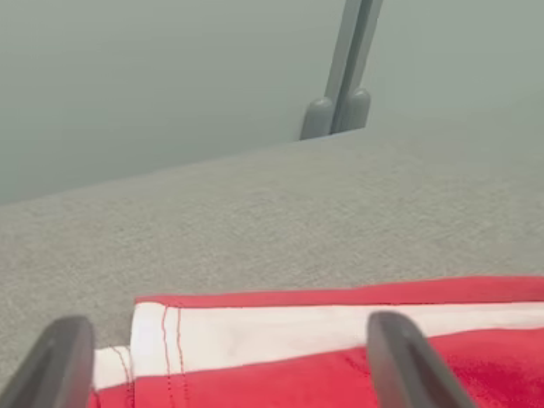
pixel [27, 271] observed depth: 284 mm
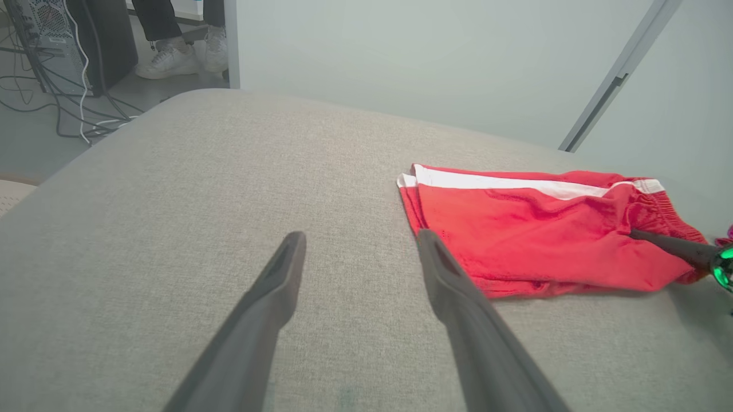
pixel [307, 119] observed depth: 391 mm
